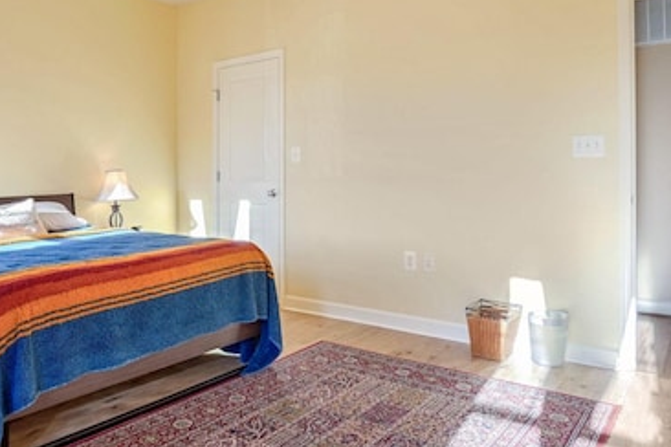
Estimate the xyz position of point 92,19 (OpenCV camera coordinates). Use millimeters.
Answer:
(-2028, -1706, 4434)

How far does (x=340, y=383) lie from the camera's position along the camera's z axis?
2.99 metres

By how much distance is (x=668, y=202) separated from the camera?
14.3ft

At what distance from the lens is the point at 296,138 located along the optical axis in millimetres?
4412

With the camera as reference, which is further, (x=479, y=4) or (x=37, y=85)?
(x=37, y=85)

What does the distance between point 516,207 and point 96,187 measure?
333 centimetres

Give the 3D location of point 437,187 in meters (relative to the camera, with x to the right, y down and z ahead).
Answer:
(0.67, -0.25, 3.77)

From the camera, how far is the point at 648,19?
13.8 ft

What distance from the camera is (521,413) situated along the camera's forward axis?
2.67 m

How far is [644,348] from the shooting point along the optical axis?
363cm

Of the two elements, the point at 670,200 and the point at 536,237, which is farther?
the point at 670,200

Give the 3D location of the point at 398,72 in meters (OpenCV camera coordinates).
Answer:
(0.43, -1.06, 3.84)

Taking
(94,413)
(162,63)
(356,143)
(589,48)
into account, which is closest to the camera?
(94,413)

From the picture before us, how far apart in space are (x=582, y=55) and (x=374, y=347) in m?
2.11

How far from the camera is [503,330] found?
3.31 meters

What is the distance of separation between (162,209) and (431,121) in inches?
109

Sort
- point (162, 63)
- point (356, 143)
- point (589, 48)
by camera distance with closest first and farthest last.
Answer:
point (589, 48) < point (356, 143) < point (162, 63)

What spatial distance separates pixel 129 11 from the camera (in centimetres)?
471

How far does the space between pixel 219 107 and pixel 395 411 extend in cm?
321

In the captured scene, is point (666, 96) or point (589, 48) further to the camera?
point (666, 96)

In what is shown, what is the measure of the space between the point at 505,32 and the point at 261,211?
7.81 ft

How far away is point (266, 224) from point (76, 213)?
1562 millimetres

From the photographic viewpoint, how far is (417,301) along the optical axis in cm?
394
